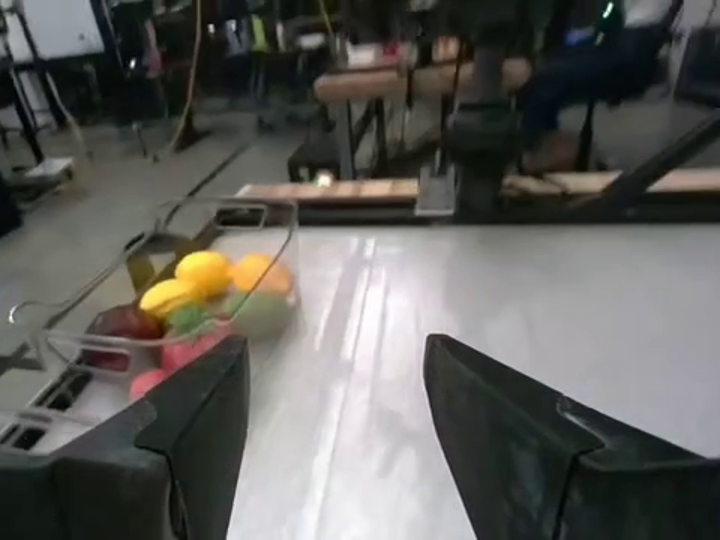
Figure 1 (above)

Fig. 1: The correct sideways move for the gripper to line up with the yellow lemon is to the left.
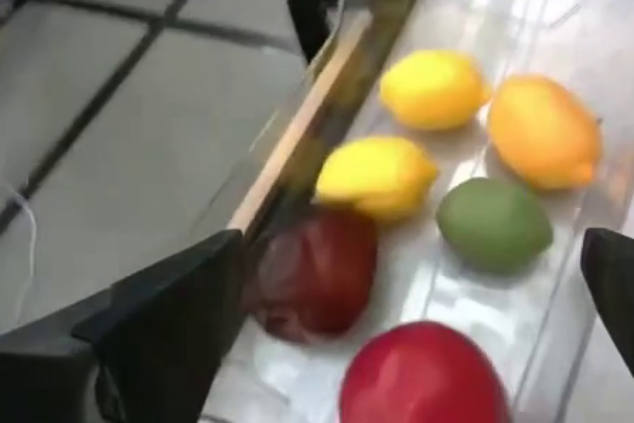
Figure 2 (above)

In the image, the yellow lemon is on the right.
